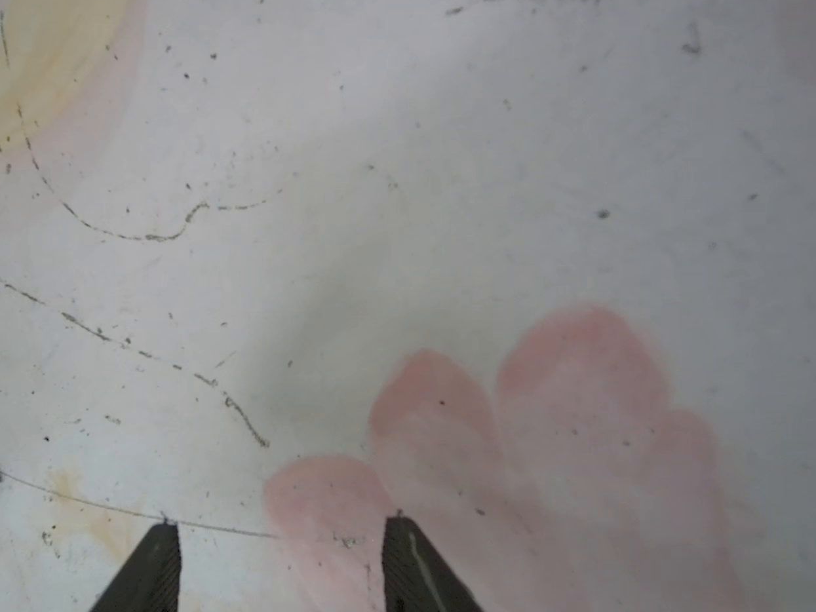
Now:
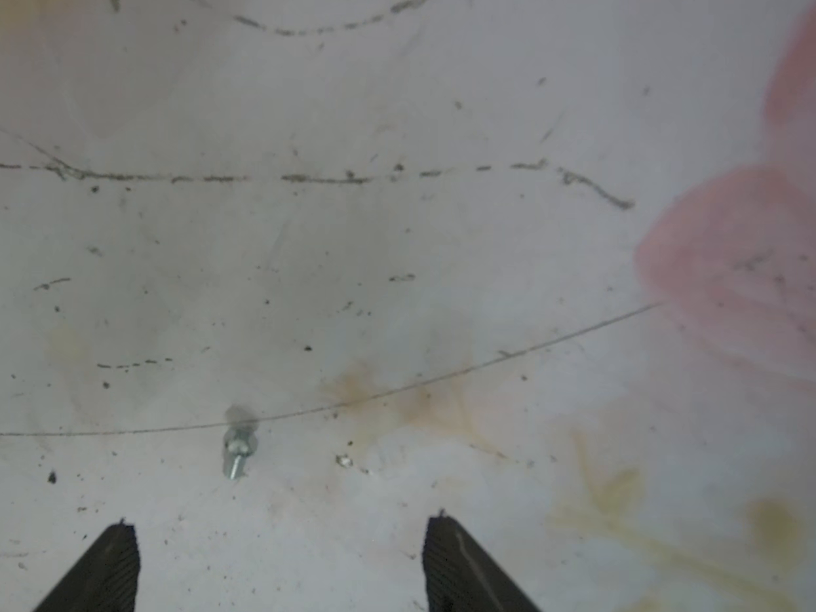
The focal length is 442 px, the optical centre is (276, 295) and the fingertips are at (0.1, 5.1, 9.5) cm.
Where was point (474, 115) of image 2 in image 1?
[179, 328]
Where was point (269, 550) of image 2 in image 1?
out of view
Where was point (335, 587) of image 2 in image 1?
out of view
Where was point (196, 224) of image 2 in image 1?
[10, 319]
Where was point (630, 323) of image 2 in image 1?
[252, 541]
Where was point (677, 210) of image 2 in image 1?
[298, 466]
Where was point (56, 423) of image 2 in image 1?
out of view
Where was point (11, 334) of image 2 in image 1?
out of view
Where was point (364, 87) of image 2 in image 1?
[120, 278]
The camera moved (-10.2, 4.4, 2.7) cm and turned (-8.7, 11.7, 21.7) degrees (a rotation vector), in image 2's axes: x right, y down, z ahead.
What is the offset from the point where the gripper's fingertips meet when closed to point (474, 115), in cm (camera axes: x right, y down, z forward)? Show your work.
Match in image 1: (179, 328)
Lens distortion: small
With the camera's turn undone = (179, 328) rotated by (8.7, -11.7, -21.7) degrees = (89, 315)
Parallax in x = 89 - 474 = -385 px
Pixels from centre = 89 - 276 = -187 px
Depth = (focal length * move right - pixels from centre * move ahead) / parallax = (442 * (-10.2) - (-187) * 2.7) / (-385) = (-4508.4 - (-504.9)) / (-385) = -4003.5 / (-385) = 10.4 cm
Right of the camera ~ 4.7 cm
Down from the camera ~ -4.0 cm
From the fingertips = (right, down, depth) - fingertips = (4.7, -4.0, 10.4) - (0.1, 5.1, 9.5) = (4.6, -9.1, 0.9) cm
Between the fingers? no
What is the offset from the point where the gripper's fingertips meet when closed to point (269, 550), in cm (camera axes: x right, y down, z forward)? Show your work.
Match in image 1: out of view, so can't triangulate
Estimated depth ~ 13.8 cm
Right of the camera ~ -0.2 cm
Down from the camera ~ 7.4 cm
From the fingertips = (right, down, depth) - fingertips = (-0.2, 7.4, 13.8) - (0.1, 5.1, 9.5) = (-0.3, 2.3, 4.3) cm
Between the fingers? no
